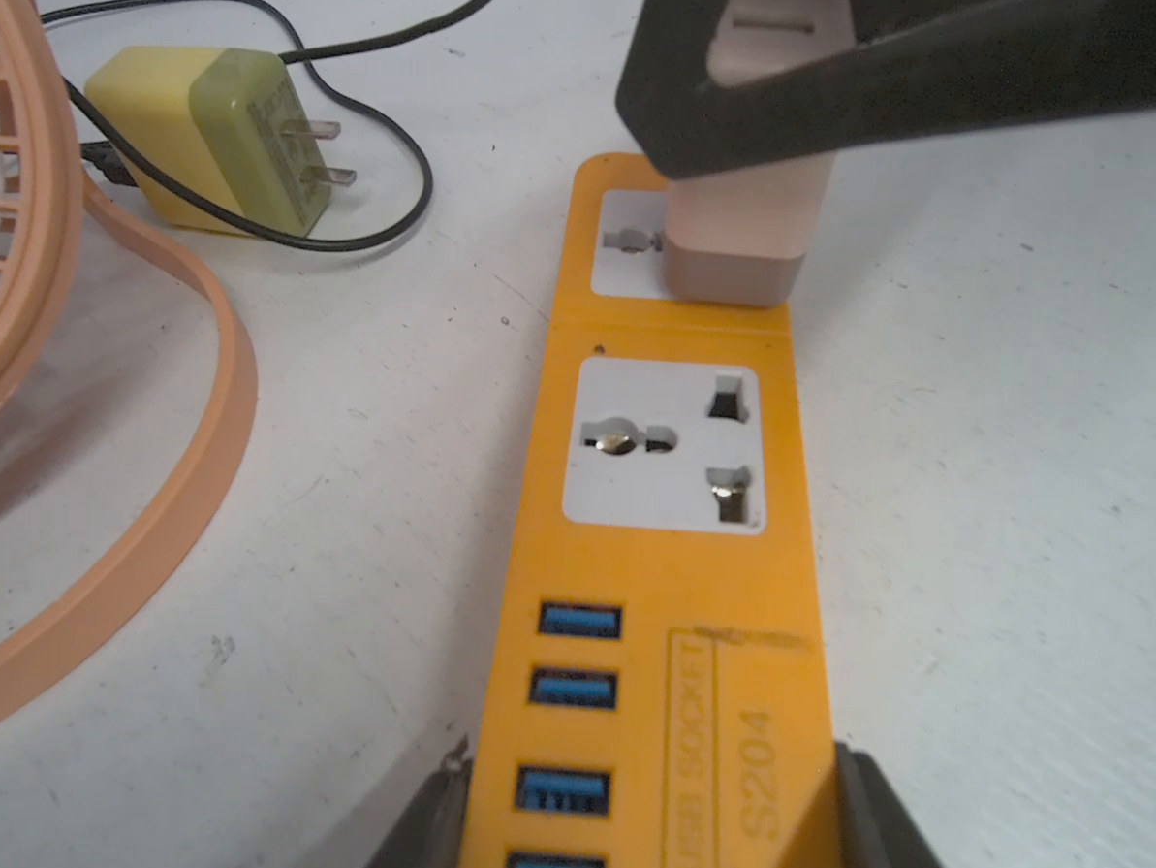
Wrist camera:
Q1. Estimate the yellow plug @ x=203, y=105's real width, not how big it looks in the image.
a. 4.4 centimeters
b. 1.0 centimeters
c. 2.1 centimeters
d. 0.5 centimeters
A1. a

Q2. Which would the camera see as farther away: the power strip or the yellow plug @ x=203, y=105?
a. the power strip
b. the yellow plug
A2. b

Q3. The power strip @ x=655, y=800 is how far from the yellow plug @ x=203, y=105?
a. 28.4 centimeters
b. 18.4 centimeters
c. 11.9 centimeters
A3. b

